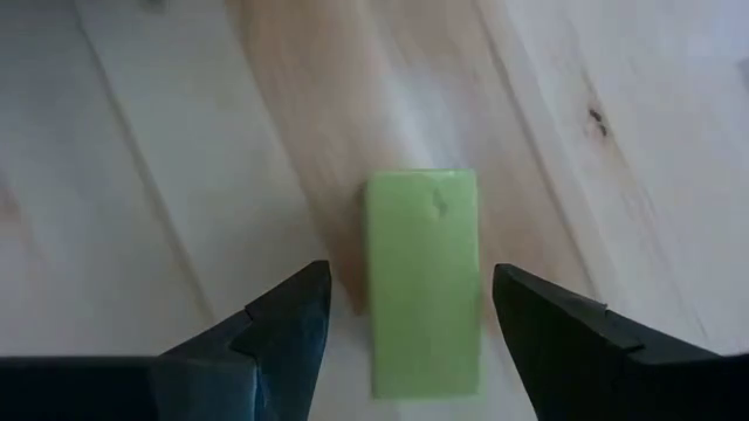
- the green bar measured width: 3 centimeters
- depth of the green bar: 10 centimeters
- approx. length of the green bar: 6 centimeters
